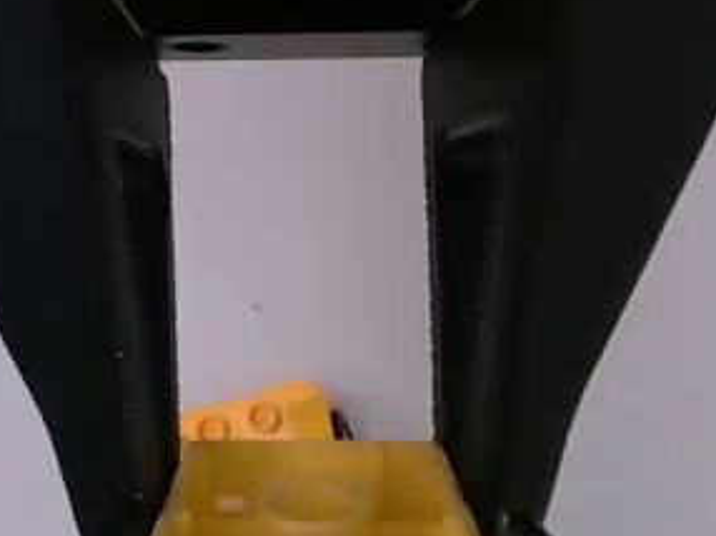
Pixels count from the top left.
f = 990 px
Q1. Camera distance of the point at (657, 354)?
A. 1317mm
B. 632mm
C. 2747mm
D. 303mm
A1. D

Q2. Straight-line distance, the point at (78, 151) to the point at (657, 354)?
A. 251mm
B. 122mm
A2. A

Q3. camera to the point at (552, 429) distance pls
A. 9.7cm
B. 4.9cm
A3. A

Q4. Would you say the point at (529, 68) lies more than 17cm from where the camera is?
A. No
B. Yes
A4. A

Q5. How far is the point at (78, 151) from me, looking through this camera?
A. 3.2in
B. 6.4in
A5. A

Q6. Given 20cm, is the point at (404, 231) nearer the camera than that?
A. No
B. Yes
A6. A

